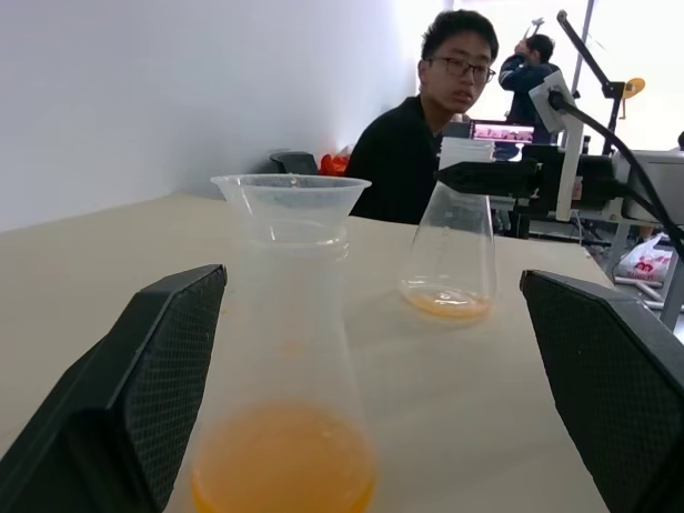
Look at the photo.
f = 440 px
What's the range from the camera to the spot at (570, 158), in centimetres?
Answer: 30.6 cm
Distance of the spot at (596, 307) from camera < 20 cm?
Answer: yes
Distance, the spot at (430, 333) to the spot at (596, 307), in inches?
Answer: 12.9 in
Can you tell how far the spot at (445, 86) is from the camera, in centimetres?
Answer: 96.8 cm
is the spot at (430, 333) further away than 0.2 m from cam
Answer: yes
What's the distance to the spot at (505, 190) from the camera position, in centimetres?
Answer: 34.3 cm
